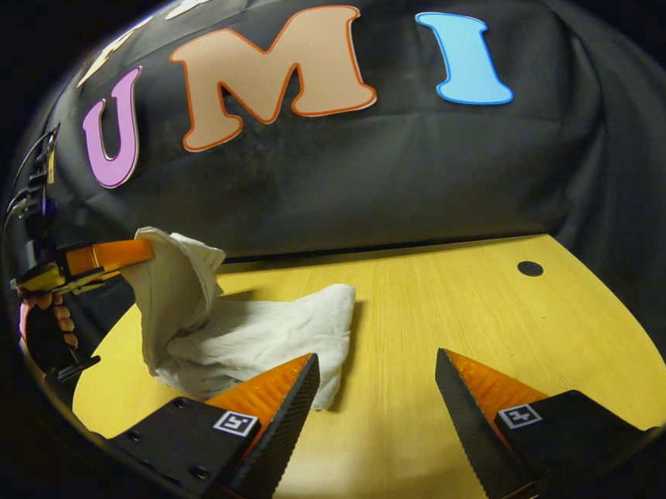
> Compute the depth of the tabletop at column 531, row 268 in camera coordinates.
0.392 meters
> Guess how far the table at column 466, row 318 is from the lens.
0.340 meters
> Compute the depth of pixel column 564, row 156 in camera coordinates.
0.349 meters
